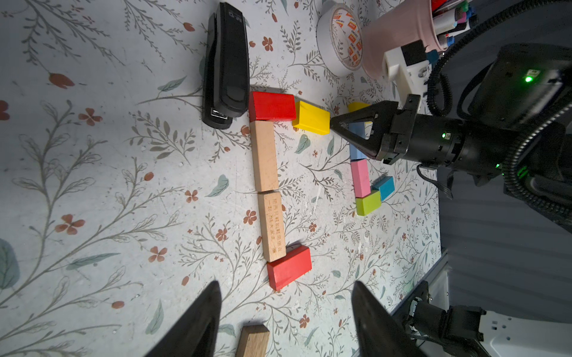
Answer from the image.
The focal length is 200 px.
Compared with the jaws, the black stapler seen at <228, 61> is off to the left.
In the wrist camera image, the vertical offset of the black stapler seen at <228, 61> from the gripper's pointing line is 4 inches up.
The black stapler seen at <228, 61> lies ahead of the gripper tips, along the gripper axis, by 5 inches.
